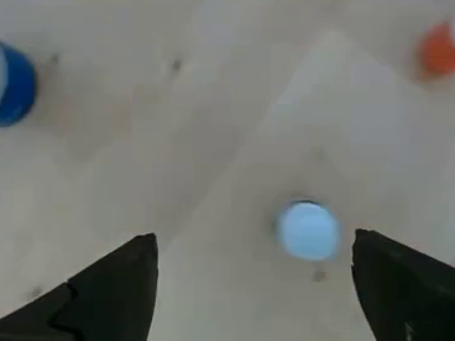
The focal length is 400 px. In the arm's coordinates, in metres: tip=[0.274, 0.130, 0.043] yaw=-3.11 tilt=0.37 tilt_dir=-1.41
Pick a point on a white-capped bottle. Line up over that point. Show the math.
White-capped bottle: pixel (309, 230)
Spot straight below the gripper: (246, 221)
Error right in the image ≈ 0.020 m
Error up in the image ≈ 0.000 m
Image right, in the arm's axes = (cos(yaw), sin(yaw)) = (cos(-3.11), sin(-3.11)) = (-1.000, -0.032)
Image up, in the arm's axes = (-sin(yaw), cos(yaw)) = (0.032, -1.000)
Move = error right × image right + error up × image up = 0.020 × (-1.000, -0.032) + 0.000 × (0.032, -1.000) = (-0.020, -0.001) m
Goal = tip + move = (0.274, 0.130) + (-0.020, -0.001) = (0.254, 0.129) m
Distance to move = √((-0.020)² + (-0.001)²) = 0.02002 m
Lined up already (within 0.02 m)? 0.02002 ≥ 0.02, so no
